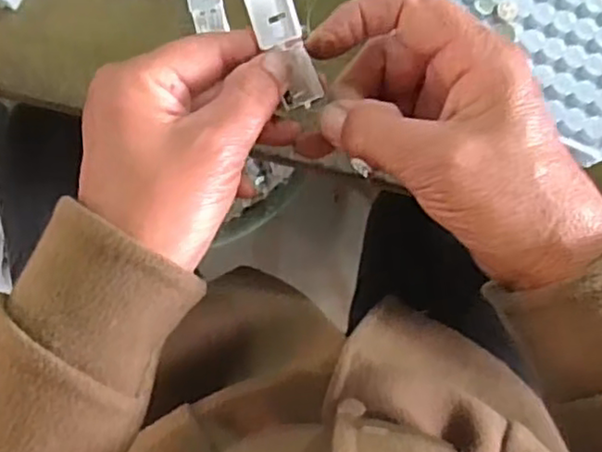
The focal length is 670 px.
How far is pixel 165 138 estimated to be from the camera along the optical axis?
247 mm

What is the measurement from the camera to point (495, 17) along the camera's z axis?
36.1 centimetres

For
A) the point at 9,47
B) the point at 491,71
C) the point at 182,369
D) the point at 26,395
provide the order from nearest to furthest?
the point at 26,395 < the point at 491,71 < the point at 9,47 < the point at 182,369

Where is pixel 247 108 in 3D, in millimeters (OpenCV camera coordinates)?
(-21, -45, 257)

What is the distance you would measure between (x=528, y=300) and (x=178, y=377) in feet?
0.863

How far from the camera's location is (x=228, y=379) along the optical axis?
46.2cm

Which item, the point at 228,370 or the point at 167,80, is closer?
the point at 167,80

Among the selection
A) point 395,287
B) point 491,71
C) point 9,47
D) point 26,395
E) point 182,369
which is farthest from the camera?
point 395,287

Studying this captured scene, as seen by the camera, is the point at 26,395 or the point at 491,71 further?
the point at 491,71

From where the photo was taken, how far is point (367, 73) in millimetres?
285

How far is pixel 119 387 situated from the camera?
25.0 centimetres

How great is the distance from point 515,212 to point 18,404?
18.9 centimetres

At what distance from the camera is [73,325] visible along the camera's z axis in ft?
0.766

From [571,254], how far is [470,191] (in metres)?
0.042

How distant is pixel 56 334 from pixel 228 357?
9.36 inches

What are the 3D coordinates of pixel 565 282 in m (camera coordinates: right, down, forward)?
(0.095, 0.020, 0.249)

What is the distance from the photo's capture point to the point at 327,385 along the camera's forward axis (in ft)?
1.280

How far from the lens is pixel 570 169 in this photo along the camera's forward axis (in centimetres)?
25.2

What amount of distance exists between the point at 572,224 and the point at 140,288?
157 mm

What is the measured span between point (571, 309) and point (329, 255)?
858 mm

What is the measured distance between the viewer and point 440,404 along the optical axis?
40.8cm

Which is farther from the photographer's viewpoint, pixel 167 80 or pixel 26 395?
pixel 167 80

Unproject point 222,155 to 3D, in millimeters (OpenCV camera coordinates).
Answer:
(-30, -27, 251)
